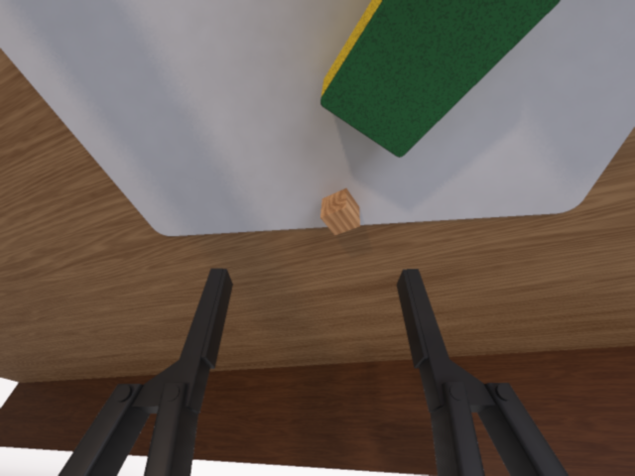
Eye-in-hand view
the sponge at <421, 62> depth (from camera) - 14.2 centimetres
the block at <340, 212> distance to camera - 23.5 centimetres
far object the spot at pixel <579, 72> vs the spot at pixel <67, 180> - The spot at pixel <67, 180>
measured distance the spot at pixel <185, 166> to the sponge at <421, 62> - 19.4 centimetres
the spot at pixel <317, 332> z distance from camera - 48.8 centimetres
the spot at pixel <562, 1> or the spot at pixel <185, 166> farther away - The spot at pixel <185, 166>
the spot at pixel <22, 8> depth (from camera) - 16.5 centimetres
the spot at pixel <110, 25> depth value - 16.9 centimetres
